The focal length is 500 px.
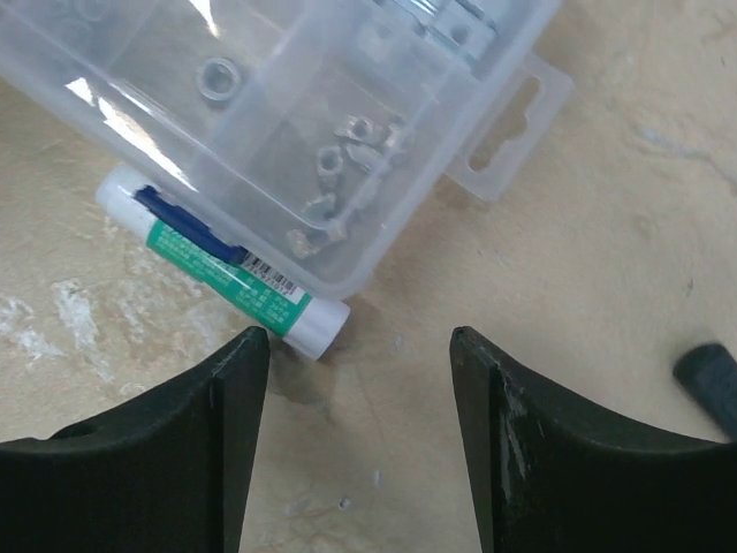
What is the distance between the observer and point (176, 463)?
0.075 meters

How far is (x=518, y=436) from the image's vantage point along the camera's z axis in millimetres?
87

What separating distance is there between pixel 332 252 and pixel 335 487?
85mm

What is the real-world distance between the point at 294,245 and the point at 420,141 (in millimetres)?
40

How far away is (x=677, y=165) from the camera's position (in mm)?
178

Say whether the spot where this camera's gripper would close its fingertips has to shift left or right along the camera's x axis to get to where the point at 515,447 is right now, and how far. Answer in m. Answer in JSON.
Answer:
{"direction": "right", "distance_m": 0.029}

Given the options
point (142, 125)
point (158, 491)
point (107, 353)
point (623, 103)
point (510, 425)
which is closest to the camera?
point (158, 491)

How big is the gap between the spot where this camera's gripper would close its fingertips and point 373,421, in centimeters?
2.4

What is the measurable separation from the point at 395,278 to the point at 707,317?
0.115 meters

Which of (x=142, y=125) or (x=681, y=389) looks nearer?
(x=142, y=125)

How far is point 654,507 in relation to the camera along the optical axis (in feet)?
0.164

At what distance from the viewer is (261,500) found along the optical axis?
15.7 centimetres

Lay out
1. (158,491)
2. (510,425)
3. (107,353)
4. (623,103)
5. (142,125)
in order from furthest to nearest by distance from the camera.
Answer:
(623,103), (107,353), (142,125), (510,425), (158,491)

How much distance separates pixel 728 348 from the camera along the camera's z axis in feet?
0.588

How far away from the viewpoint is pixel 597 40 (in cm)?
17.5

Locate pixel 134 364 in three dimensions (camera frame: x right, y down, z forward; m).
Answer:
(-0.073, 0.027, 0.153)

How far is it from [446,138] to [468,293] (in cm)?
6.1

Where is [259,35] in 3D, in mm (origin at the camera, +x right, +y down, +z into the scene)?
(-34, -76, 157)

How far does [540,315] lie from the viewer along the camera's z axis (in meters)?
0.170

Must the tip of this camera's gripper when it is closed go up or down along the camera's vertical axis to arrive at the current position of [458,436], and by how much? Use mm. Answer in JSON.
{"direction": "down", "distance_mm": 25}

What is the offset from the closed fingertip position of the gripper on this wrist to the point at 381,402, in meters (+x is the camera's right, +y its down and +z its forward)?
(0.007, 0.013, 0.015)

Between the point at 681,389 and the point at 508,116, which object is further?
the point at 681,389

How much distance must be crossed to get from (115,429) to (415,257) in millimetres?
106

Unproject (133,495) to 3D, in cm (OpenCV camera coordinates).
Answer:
(-2.8, 2.6, 5.9)

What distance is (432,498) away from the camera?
16.4 cm

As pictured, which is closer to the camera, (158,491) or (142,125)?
(158,491)

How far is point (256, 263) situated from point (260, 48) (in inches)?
2.80
